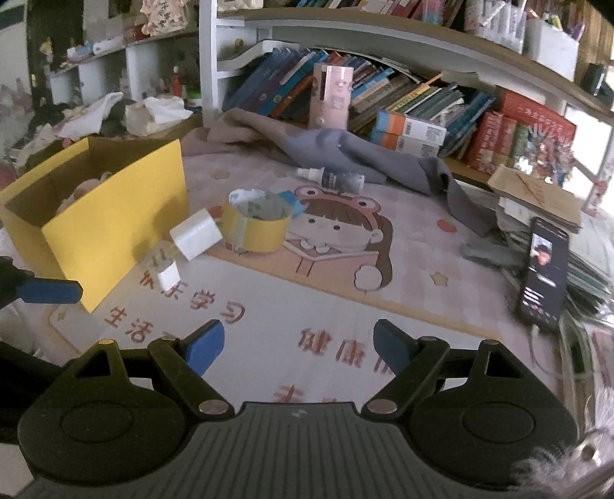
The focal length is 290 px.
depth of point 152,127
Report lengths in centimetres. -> Point 152,127 sits 53.2 centimetres from the camera.
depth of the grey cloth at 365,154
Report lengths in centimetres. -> The grey cloth at 365,154 sits 49.8 centimetres from the camera.
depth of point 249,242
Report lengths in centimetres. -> Point 249,242 sits 32.6 centimetres from the camera.
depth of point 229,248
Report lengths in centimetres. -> Point 229,248 sits 34.6 centimetres from the camera.
